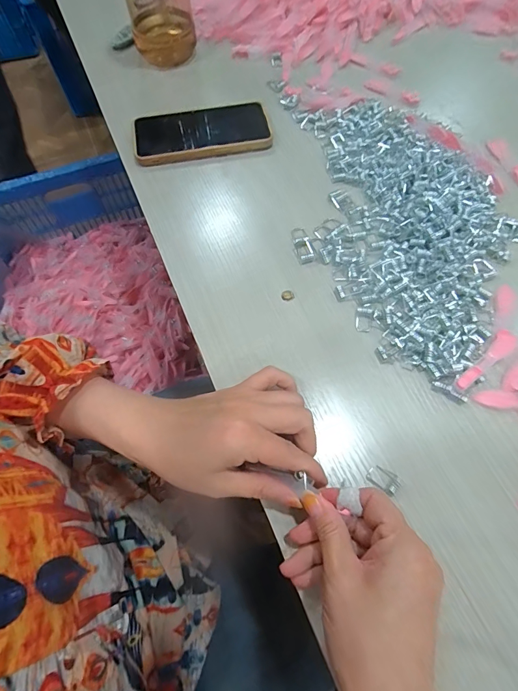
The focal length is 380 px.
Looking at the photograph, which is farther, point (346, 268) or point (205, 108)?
point (205, 108)

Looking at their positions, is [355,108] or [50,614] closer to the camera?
[50,614]

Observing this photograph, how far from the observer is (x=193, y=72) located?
1.630 feet

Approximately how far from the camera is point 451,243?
0.357m

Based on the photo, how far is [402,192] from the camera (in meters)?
0.393

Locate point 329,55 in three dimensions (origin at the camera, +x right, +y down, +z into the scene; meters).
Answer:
(0.096, -0.394, 0.514)

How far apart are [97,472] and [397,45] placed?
0.675 metres

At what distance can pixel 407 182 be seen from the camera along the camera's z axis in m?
0.394

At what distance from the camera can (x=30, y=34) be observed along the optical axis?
166.1 centimetres

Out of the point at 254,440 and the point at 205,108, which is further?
the point at 205,108

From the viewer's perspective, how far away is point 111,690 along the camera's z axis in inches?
8.44

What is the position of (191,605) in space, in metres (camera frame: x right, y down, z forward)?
(-0.064, 0.246, 0.358)

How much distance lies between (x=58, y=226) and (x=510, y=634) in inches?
45.00

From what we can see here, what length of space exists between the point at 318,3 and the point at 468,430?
1.961ft

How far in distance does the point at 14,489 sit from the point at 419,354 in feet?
1.010

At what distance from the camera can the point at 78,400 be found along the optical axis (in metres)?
0.285

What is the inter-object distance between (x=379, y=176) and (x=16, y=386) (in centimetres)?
39.8

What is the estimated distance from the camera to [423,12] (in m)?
0.545

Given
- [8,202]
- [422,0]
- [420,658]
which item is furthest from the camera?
[8,202]

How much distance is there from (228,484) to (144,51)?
0.572 meters

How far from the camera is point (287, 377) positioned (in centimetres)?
29.8

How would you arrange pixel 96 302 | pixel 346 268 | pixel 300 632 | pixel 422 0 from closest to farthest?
pixel 346 268, pixel 300 632, pixel 422 0, pixel 96 302

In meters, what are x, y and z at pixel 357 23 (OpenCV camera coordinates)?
(0.138, -0.451, 0.530)
